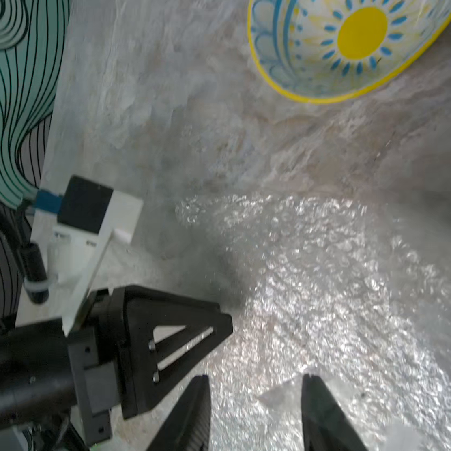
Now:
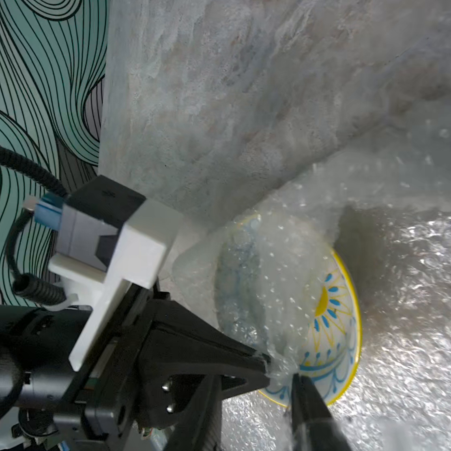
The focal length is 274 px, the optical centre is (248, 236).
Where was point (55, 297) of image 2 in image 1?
moved
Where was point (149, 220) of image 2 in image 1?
moved
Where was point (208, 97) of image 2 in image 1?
[187, 196]
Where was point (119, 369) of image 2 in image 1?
moved
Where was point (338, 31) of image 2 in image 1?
[343, 182]
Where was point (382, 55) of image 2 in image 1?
[390, 224]
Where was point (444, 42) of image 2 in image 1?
out of view
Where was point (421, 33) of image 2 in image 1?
[430, 216]
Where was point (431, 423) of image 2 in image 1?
out of view
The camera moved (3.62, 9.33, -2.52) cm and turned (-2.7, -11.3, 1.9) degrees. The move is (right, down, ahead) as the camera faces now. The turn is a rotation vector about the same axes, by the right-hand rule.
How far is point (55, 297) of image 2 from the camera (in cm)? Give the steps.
Match in image 1: it moved, so can't triangulate
Depth by eye ≈ 14.6 cm
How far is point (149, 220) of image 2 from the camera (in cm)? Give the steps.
Match in image 1: it moved, so can't triangulate
Depth by eye ≈ 13.1 cm
